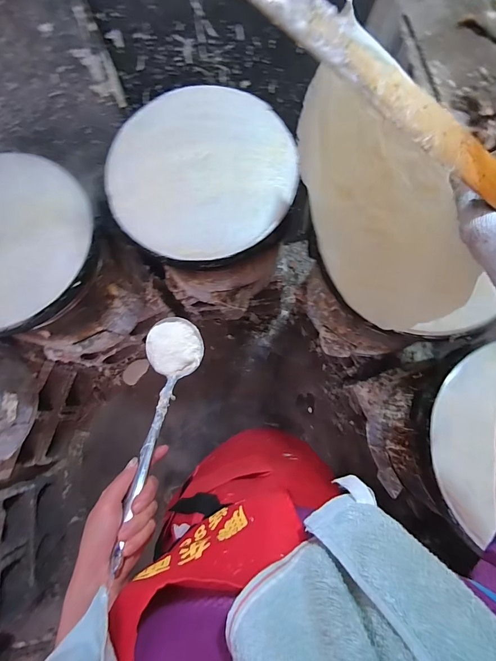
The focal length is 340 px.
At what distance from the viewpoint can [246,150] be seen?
691mm

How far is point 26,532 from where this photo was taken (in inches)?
48.30

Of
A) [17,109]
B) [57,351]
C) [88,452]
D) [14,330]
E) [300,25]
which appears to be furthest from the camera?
[88,452]

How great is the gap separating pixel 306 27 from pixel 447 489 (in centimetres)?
64.4

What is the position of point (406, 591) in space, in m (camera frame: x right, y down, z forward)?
(0.096, 0.158, 0.204)

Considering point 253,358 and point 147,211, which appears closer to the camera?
point 147,211

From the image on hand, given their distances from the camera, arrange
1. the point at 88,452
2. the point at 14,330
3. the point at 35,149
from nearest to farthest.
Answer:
the point at 14,330 < the point at 35,149 < the point at 88,452

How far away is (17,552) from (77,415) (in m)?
0.52

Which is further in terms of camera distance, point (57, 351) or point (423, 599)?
point (57, 351)

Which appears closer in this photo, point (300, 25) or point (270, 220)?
point (300, 25)

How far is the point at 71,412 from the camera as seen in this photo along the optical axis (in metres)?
1.49

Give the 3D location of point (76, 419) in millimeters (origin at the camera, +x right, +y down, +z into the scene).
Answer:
(-763, 394, 1500)

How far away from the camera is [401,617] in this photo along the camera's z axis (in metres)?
0.19

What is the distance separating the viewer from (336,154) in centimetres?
50.1

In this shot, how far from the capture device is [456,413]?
1.920ft

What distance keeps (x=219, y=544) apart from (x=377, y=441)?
0.69 m

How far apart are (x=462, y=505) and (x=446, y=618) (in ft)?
1.50

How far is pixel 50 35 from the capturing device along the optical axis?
64.3cm

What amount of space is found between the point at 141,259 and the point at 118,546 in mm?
909

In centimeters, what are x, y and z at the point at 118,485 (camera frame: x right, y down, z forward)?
(-16.1, 19.3, 42.0)

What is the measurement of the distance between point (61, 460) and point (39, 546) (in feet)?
1.03

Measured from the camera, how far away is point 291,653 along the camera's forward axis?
0.19 m

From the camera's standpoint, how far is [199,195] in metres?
0.69
